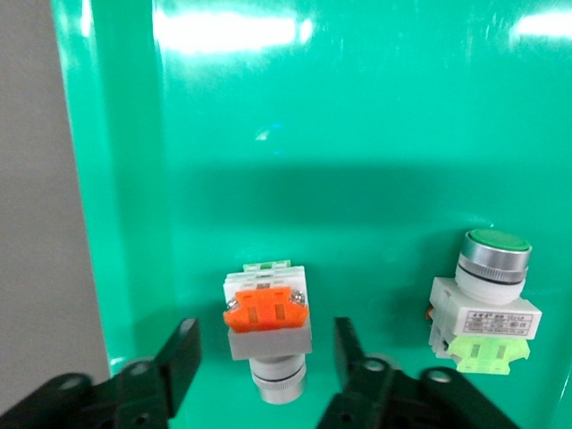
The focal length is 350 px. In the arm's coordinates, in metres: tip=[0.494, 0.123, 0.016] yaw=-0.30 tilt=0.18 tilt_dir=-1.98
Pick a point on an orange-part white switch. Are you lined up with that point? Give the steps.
Orange-part white switch: pixel (266, 326)
Spot straight below the gripper: (266, 349)
Error right in the image ≈ 0.001 m
Error up in the image ≈ 0.018 m
Image right, in the arm's axes = (cos(yaw), sin(yaw)) = (cos(-0.30), sin(-0.30)) = (0.955, -0.296)
Image up, in the arm's axes = (-sin(yaw), cos(yaw)) = (0.296, 0.955)
Move = error right · image right + error up · image up = 0.001 · (0.955, -0.296) + 0.018 · (0.296, 0.955) = (0.006, 0.017) m
New position = tip + move = (0.494, 0.123) + (0.006, 0.017) = (0.500, 0.140) m
Length of the move = √(0.006² + 0.017²) = 0.018 m
Lined up (within 0.02 m)? 0.018 < 0.02, so yes
